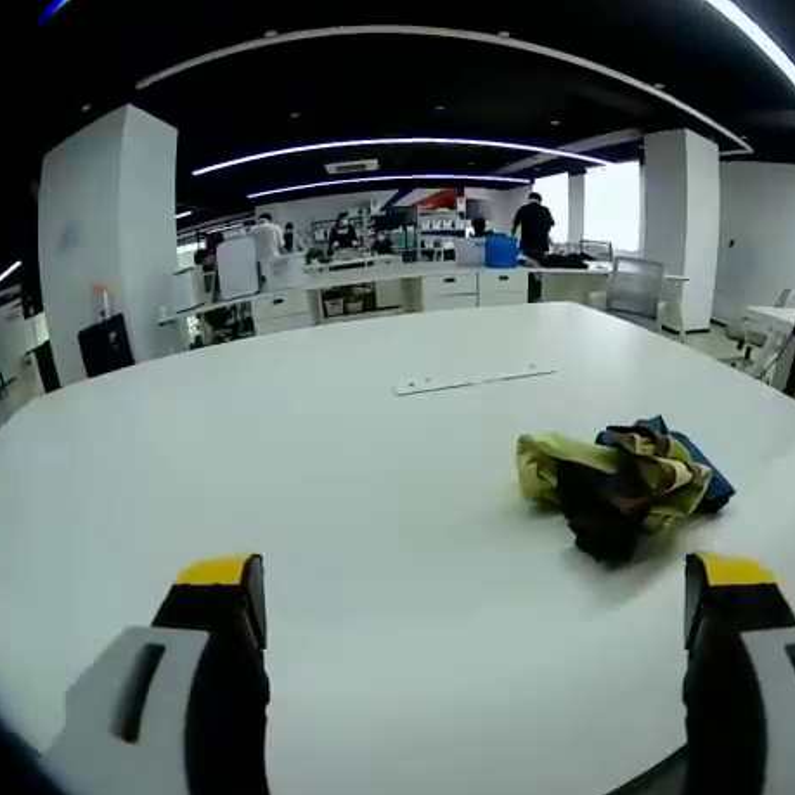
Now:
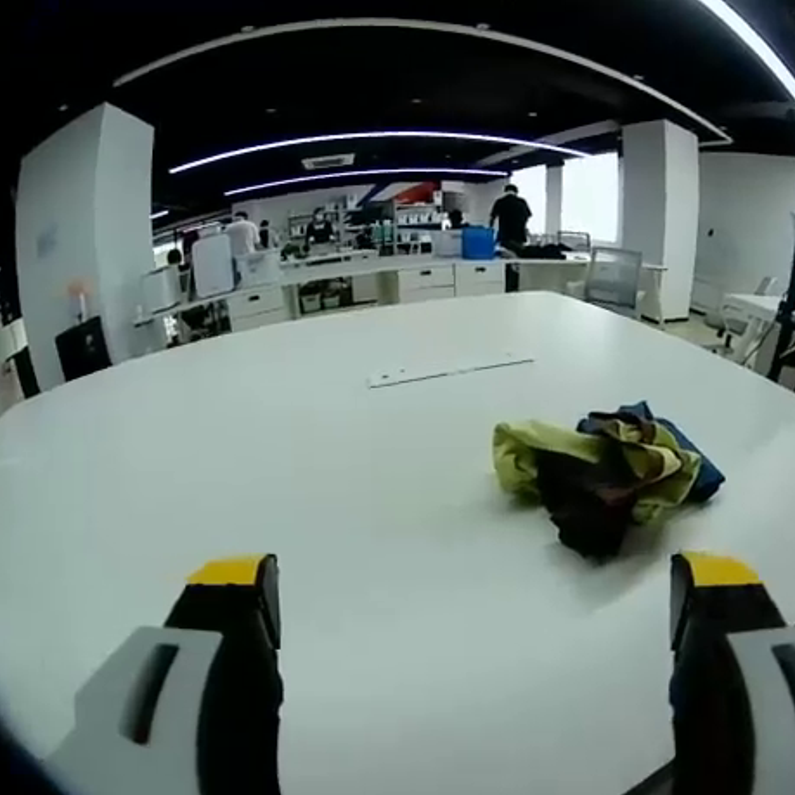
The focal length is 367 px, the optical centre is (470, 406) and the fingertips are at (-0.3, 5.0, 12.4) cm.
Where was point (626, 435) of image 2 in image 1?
[641, 448]
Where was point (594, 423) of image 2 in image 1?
[612, 436]
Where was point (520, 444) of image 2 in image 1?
[542, 454]
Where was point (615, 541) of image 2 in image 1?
[628, 548]
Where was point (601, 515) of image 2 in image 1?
[615, 523]
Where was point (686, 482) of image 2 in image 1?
[697, 494]
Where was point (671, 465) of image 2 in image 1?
[682, 477]
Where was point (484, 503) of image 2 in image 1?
[504, 509]
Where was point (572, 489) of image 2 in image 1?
[589, 498]
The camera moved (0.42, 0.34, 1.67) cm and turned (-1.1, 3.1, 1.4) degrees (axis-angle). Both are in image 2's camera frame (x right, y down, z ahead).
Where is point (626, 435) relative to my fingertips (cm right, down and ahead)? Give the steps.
Same point in image 1: (641, 448)
Lens distortion: small
With the camera's turn undone = (641, 448) rotated by (1.1, -3.1, -1.4) degrees = (618, 436)
Disparity in x = 618 - 626 = -8 px, too small to triangulate
Depth by eye ~ 28.7 cm
Right of the camera ~ 13.0 cm
Down from the camera ~ 2.5 cm
From the fingertips = (right, down, depth) - fingertips = (13.0, 2.5, 28.7) - (-0.3, 5.0, 12.4) = (13.3, -2.5, 16.3) cm
Between the fingers? no
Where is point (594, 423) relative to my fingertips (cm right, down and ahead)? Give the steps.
Same point in image 1: (612, 436)
Lens distortion: small
With the camera's turn undone = (612, 436) rotated by (1.1, -3.1, -1.4) degrees = (590, 425)
Disparity in x = 590 - 594 = -4 px, too small to triangulate
Depth by eye ~ 31.8 cm
Right of the camera ~ 11.3 cm
Down from the camera ~ 1.6 cm
From the fingertips = (right, down, depth) - fingertips = (11.3, 1.6, 31.8) - (-0.3, 5.0, 12.4) = (11.6, -3.4, 19.4) cm
Between the fingers? no
